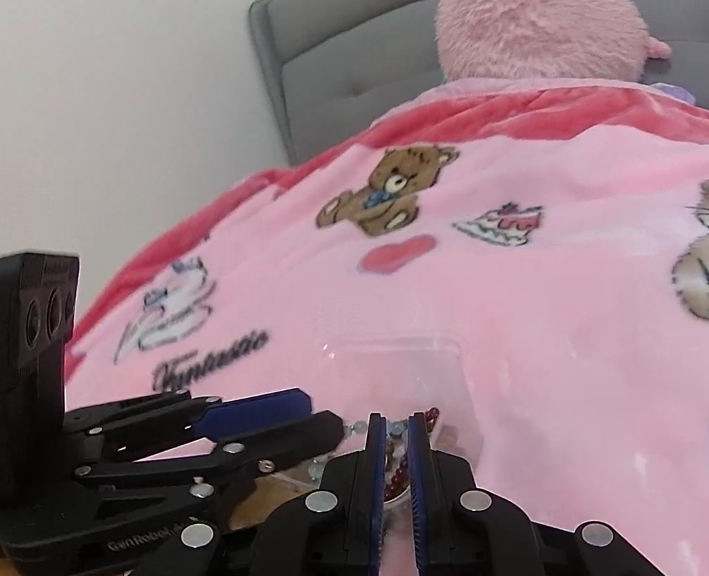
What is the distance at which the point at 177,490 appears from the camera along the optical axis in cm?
10.4

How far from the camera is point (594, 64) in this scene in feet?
1.688

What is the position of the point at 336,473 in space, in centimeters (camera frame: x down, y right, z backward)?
(4.3, -0.5, -8.6)

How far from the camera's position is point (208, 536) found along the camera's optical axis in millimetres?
61

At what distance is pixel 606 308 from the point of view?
23.4 cm

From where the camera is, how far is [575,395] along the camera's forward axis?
19.7cm

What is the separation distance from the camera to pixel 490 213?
0.439m

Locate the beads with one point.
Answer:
(395, 483)

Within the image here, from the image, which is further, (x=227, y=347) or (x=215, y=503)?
(x=227, y=347)

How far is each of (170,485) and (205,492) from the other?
0.015m

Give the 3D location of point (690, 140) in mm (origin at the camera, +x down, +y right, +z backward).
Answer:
(-211, 426, -352)

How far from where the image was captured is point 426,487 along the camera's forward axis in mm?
79

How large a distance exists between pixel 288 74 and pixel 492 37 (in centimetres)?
73.7

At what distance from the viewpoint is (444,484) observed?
0.081 m

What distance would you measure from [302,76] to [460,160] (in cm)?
77.4

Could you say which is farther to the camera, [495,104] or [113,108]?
[113,108]

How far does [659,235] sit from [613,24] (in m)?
0.491

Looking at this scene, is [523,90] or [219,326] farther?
[523,90]
